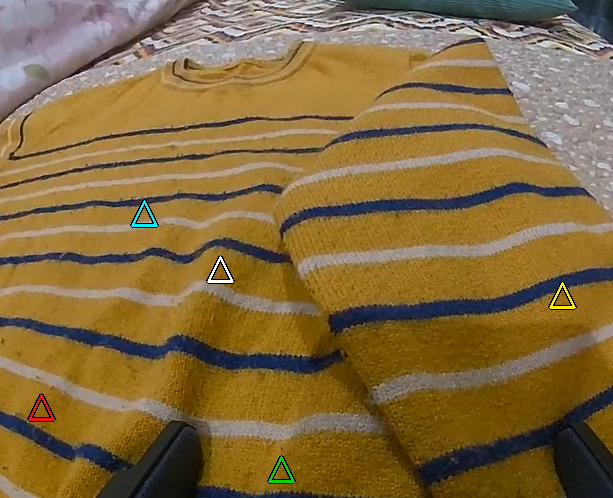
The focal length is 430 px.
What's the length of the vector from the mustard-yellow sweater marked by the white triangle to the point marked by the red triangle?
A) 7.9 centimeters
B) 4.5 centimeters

A

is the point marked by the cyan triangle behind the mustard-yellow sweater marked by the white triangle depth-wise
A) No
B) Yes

B

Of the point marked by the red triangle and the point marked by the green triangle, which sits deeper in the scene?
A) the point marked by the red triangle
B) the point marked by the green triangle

A

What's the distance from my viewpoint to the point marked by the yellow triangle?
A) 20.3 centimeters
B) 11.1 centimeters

B

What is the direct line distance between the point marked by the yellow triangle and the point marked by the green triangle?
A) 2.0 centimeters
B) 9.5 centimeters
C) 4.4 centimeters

B

